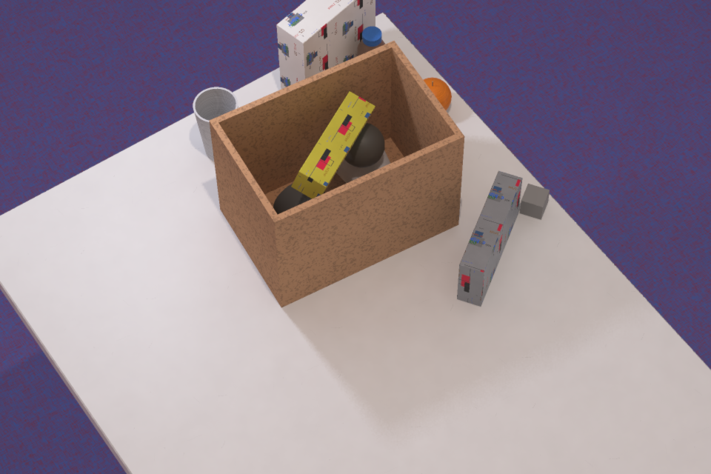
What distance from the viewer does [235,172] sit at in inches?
100.90

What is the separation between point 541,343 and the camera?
262.4 centimetres

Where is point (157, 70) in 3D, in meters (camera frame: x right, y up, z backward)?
(-0.433, 0.363, -3.988)

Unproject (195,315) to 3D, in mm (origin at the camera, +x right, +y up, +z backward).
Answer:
(-233, -115, -2655)

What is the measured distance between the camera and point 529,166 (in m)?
3.836

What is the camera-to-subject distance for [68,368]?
260.8 cm

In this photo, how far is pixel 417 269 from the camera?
269.6cm

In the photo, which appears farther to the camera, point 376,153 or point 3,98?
point 3,98

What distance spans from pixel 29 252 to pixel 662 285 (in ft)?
4.777

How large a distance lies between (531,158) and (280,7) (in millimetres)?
685

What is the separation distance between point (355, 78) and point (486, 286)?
1.176 feet

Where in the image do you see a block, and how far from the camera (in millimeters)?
[534, 201], 2721 millimeters

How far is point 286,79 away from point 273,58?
3.937ft

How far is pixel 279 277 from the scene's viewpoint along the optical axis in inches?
102.11

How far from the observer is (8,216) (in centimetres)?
275.6

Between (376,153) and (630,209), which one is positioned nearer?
(376,153)

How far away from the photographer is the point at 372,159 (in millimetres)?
2660

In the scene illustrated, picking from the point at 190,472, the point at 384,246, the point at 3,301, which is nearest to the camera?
the point at 190,472
